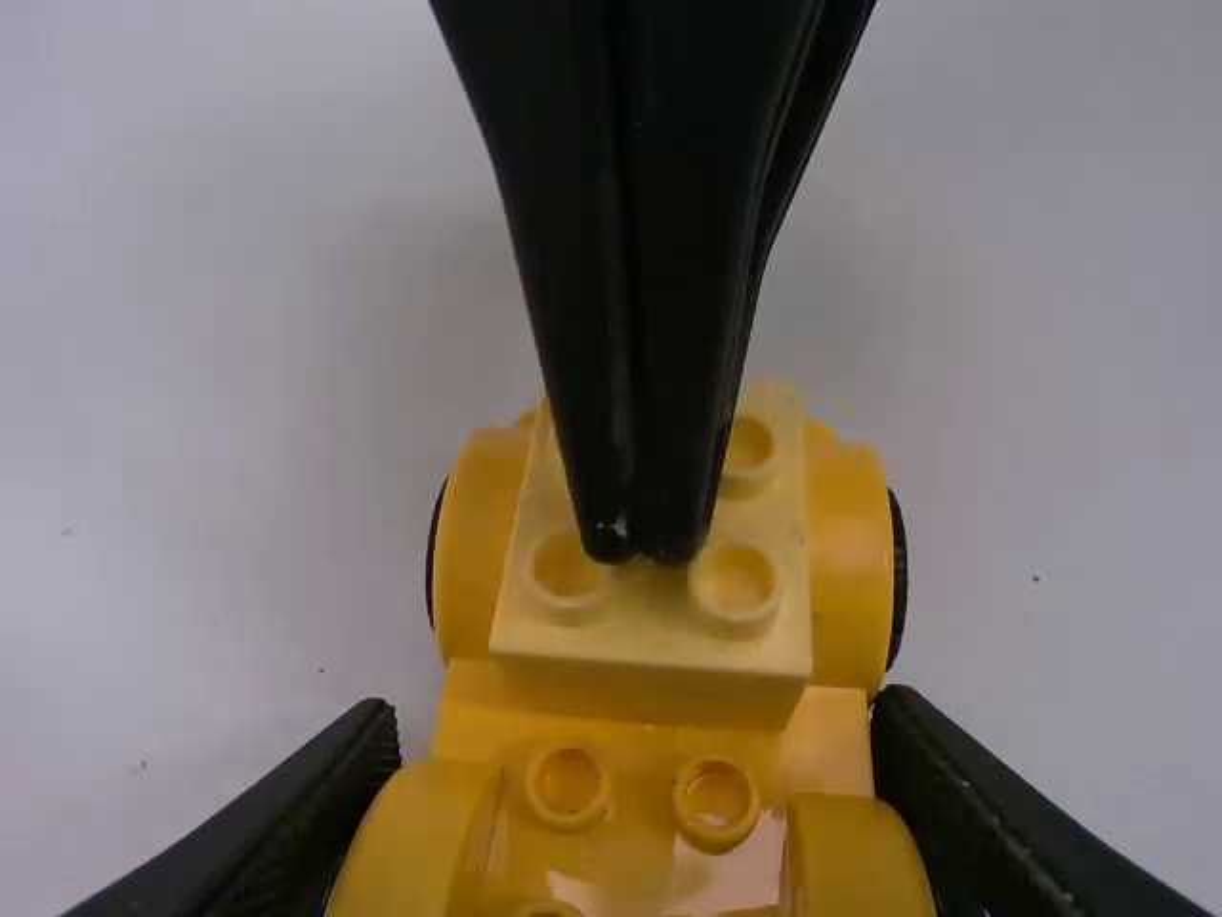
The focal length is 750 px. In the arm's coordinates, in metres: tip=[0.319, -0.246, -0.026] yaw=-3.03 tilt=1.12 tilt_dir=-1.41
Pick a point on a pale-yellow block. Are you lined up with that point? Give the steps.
Pale-yellow block: pixel (650, 648)
Where the gripper would land if it went straight down: (631, 736)
Gap right in the image: about 0.005 m
Gap up in the image: about -0.001 m
Image right, in the arm's axes = (cos(yaw), sin(yaw)) = (cos(-3.03), sin(-3.03)) = (-0.994, -0.111)
Image up, in the arm's axes = (-sin(yaw), cos(yaw)) = (0.111, -0.994)
Move = gap right * image right + gap up * image up = 0.005 * (-0.994, -0.111) + (-0.001) * (0.111, -0.994) = (-0.005, 0.000) m
Goal = tip + move = (0.319, -0.246) + (-0.005, 0.000) = (0.314, -0.246) m
Length of the move = sqrt((-0.005)^2 + 0.000^2) = 0.005 m
Lined up (within 0.02 m)? 0.005 < 0.02, so yes
